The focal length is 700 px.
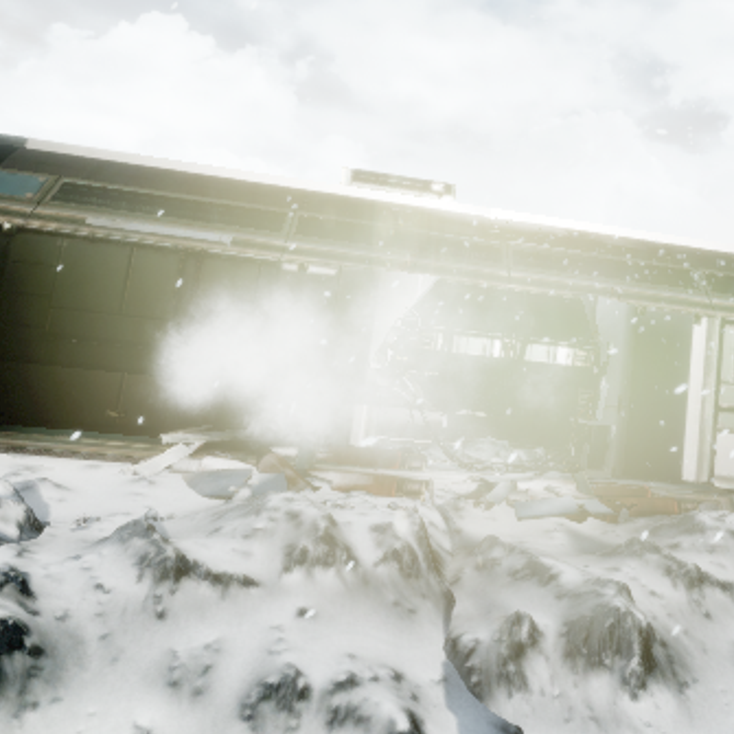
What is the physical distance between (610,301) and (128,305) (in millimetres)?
7004

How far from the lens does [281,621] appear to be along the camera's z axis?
6.26m

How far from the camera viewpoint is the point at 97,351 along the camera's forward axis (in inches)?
422

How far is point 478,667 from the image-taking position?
243 inches

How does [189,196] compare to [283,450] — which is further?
[189,196]

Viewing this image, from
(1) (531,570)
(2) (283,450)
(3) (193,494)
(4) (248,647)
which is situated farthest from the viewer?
(2) (283,450)

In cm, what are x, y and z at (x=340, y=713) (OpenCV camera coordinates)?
(-11, 233, 547)

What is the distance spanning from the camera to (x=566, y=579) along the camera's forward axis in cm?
692

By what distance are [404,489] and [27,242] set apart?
6279mm

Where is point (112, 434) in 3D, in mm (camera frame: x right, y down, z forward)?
(-3359, 806, 10725)

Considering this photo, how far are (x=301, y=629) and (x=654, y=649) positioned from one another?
9.79 ft

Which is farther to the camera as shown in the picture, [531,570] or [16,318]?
[16,318]

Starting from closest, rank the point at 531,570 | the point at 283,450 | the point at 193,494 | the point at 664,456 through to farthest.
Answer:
the point at 531,570
the point at 193,494
the point at 283,450
the point at 664,456

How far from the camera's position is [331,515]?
7.15 m

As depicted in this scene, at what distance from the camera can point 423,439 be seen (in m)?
15.7

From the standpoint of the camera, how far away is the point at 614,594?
643cm

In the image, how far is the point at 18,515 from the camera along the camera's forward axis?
7259 millimetres

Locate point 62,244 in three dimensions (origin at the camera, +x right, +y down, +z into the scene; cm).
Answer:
(-417, -182, 1062)

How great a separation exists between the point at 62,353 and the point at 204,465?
9.15 feet

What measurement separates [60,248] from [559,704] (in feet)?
28.3

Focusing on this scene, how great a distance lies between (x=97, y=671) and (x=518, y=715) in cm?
308

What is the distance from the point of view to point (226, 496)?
897 centimetres
